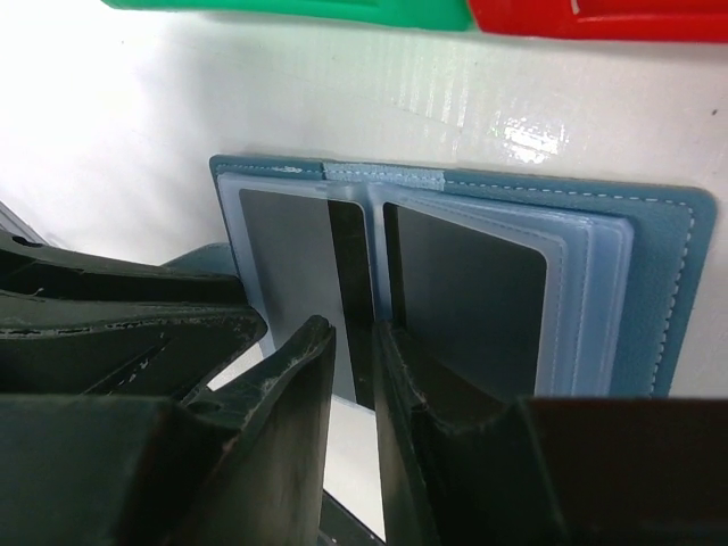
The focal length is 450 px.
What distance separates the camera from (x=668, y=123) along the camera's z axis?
8.5 centimetres

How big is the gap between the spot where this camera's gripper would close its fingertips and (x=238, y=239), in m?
0.060

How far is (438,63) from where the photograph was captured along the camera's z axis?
109mm

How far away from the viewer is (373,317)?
0.150 meters

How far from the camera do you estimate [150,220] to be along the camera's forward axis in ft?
0.817

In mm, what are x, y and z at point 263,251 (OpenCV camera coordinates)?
(-37, -7, 169)

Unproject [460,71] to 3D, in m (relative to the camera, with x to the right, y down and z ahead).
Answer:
(0.024, -0.048, 0.107)

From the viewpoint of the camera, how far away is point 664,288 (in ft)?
0.312

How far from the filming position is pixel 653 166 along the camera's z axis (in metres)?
0.090

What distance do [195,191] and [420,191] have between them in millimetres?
126

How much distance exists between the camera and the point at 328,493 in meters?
0.252

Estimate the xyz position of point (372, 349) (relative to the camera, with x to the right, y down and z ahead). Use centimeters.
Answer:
(0.4, 2.8, 15.5)

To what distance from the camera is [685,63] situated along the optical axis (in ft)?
0.263

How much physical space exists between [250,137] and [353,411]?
0.122m

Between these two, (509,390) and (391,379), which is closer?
(391,379)

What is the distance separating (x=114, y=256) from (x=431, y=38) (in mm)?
285

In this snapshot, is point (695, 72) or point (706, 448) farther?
point (695, 72)

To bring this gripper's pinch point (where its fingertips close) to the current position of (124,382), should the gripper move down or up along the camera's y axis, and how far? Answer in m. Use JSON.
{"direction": "down", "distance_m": 0.019}

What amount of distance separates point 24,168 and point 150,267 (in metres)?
0.296

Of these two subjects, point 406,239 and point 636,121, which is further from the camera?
point 406,239

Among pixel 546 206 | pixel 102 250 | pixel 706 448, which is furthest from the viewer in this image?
pixel 102 250

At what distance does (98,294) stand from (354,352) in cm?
9.4

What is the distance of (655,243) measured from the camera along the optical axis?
0.305 feet

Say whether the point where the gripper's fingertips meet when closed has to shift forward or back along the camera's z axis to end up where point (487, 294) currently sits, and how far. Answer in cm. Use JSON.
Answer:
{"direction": "back", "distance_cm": 3.1}

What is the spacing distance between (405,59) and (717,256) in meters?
0.083

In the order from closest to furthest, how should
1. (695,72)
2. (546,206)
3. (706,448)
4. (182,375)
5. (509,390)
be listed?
(706,448) → (695,72) → (546,206) → (509,390) → (182,375)

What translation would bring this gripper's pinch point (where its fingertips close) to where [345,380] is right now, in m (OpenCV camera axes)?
(-0.004, 0.025, 0.026)
